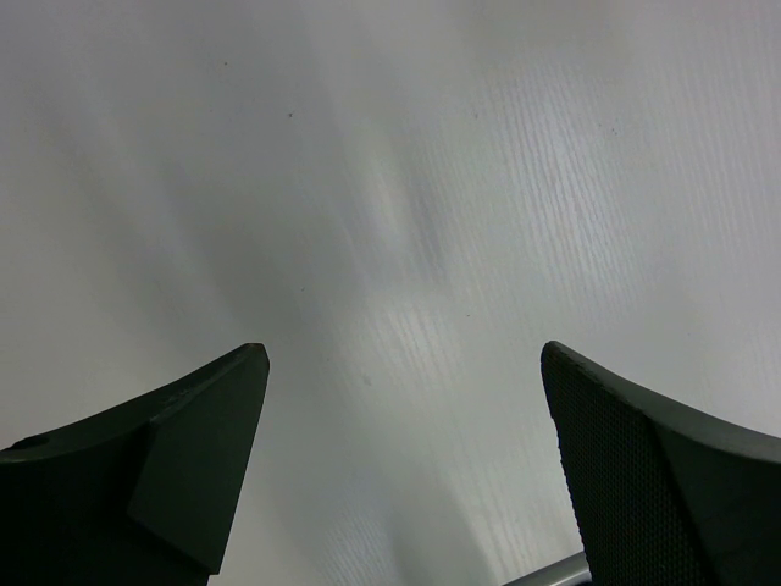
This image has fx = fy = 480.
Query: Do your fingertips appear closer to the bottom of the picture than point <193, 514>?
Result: no
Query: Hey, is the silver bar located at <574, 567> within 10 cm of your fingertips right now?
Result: no
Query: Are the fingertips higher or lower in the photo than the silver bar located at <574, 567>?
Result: higher
